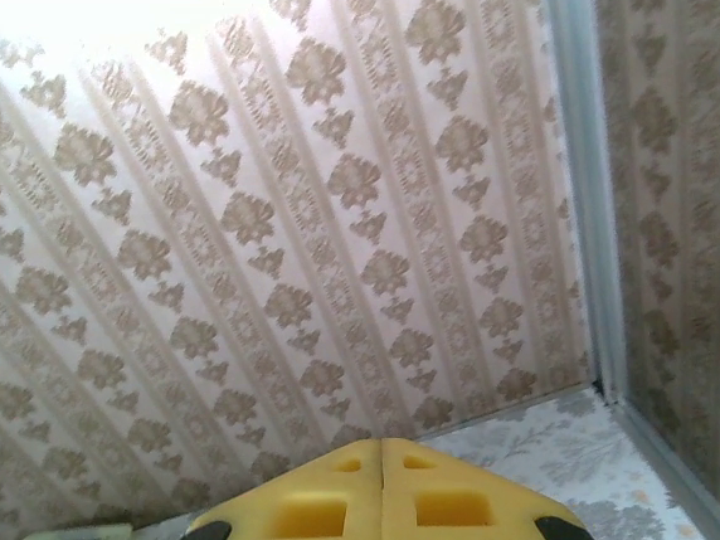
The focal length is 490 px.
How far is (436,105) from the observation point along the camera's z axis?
0.58 m

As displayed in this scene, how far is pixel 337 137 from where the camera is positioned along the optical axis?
0.59 meters

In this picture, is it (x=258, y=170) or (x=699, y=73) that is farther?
(x=258, y=170)

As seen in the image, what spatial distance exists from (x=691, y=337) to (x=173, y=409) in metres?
0.70

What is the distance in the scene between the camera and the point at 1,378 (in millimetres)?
687

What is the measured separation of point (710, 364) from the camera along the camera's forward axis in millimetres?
514

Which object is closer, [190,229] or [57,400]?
[190,229]

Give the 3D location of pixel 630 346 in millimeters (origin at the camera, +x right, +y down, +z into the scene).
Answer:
(397, 113, 705)

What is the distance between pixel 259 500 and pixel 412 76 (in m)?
0.56

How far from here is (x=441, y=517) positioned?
7.2cm

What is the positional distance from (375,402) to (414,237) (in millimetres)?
281

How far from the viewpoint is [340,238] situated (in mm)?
645

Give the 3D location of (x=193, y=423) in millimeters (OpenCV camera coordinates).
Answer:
(-255, 235, 754)

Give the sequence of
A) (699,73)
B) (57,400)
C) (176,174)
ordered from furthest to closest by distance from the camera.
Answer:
(57,400) > (176,174) > (699,73)

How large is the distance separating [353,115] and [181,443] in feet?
1.84

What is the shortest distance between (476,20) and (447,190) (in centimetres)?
19.7

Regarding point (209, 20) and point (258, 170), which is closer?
point (209, 20)

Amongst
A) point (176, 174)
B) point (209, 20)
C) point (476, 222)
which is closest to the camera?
point (209, 20)

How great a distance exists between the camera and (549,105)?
0.59 metres

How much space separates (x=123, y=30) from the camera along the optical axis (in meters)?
0.52

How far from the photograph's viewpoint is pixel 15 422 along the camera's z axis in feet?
2.37

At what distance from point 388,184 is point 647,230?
0.31m

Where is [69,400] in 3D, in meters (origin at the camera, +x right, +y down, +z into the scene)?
(-0.419, 0.189, 0.714)
